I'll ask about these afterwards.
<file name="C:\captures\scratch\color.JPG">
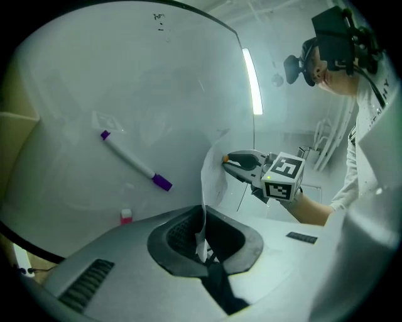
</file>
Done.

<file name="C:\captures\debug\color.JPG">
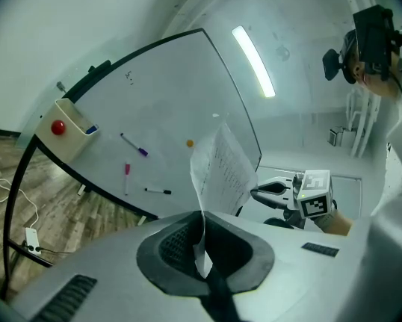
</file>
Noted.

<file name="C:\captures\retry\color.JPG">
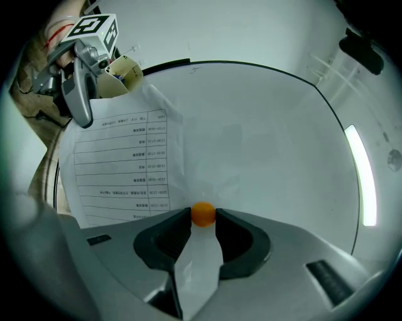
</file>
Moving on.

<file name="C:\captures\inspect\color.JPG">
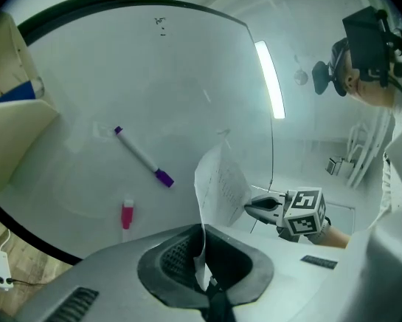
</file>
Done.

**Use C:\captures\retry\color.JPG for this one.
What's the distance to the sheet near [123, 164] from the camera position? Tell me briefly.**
Roughly 12.6cm.

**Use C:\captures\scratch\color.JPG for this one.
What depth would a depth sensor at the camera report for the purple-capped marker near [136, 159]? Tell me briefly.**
Estimated at 9.9cm.

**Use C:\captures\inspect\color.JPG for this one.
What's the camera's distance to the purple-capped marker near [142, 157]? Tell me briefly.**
About 14.1cm from the camera.

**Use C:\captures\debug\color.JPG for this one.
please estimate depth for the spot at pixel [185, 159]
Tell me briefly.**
Somewhere near 50.4cm.

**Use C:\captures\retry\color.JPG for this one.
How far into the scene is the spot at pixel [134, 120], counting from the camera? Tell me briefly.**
Close to 15.2cm.

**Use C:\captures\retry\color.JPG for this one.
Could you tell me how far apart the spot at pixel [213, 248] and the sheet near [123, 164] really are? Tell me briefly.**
Around 17.7cm.

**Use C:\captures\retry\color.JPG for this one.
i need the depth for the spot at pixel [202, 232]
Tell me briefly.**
Close to 9.7cm.

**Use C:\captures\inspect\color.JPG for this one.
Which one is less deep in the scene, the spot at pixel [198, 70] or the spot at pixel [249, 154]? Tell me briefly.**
The spot at pixel [198, 70] is closer.

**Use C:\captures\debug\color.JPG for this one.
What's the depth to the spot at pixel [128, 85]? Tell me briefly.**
The spot at pixel [128, 85] sits about 30.1cm away.

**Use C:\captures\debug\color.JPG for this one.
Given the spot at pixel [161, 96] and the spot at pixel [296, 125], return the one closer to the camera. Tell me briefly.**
Going with the spot at pixel [161, 96].

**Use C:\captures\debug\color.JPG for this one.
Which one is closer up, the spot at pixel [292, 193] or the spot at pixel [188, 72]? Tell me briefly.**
The spot at pixel [292, 193] is closer.

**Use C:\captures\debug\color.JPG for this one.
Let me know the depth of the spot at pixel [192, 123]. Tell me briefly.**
Approximately 50.8cm.

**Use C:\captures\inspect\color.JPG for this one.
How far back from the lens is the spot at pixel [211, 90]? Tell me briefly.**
Estimated at 22.5cm.

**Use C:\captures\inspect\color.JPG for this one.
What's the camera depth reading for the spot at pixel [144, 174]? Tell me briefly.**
About 14.5cm from the camera.

